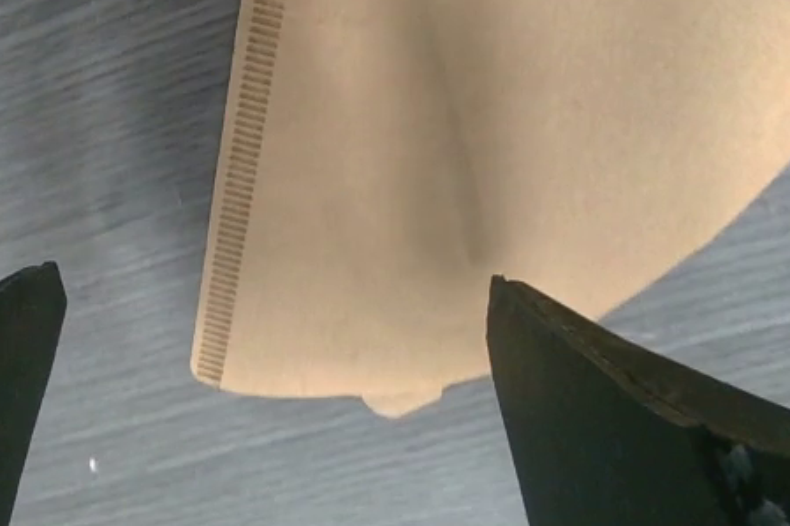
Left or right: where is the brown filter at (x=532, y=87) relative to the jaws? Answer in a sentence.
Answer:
Pretty sure it's right.
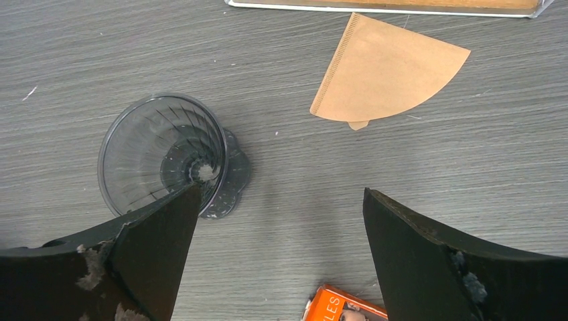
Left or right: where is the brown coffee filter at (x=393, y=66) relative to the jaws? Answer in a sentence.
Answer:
Pretty sure it's right.
